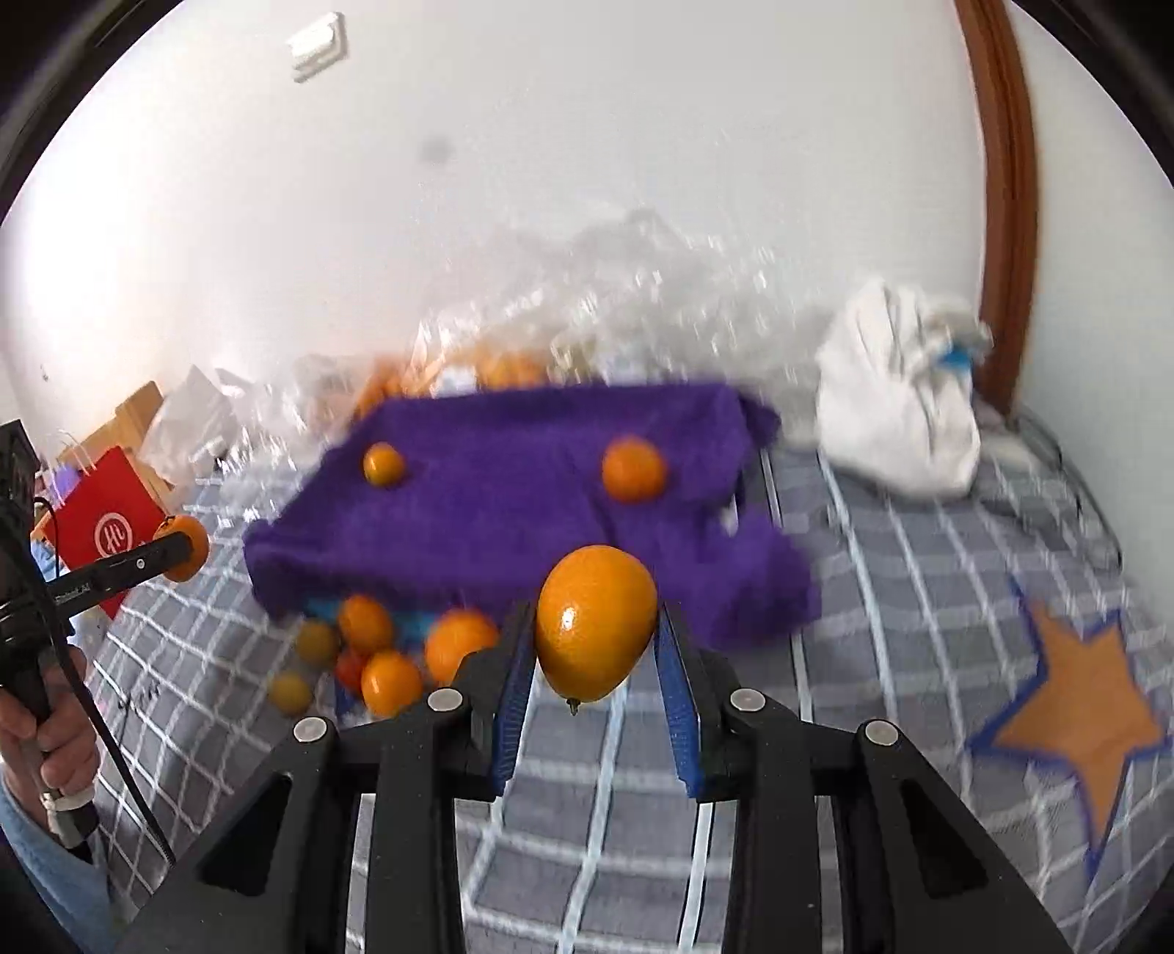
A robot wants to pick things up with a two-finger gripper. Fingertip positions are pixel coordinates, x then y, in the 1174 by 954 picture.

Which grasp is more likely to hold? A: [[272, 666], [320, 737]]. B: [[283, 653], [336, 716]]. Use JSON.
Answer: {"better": "A", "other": "slips"}

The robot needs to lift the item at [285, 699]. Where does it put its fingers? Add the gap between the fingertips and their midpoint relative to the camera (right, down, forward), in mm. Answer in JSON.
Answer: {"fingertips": [[270, 668], [321, 734]], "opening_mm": 70, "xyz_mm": [-173, 114, 198]}

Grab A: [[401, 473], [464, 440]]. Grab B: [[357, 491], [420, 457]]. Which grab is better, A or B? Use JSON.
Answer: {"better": "B", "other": "finger_hits_object"}

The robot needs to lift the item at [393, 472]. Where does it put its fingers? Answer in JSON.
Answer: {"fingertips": [[353, 492], [425, 458]]}

